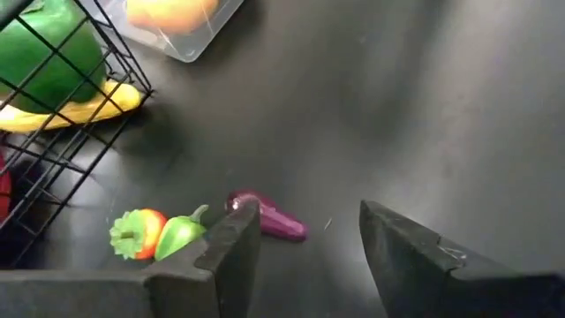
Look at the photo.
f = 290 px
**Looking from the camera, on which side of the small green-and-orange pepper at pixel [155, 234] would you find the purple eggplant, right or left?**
Right.

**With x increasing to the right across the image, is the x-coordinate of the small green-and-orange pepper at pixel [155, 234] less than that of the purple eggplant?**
Yes.

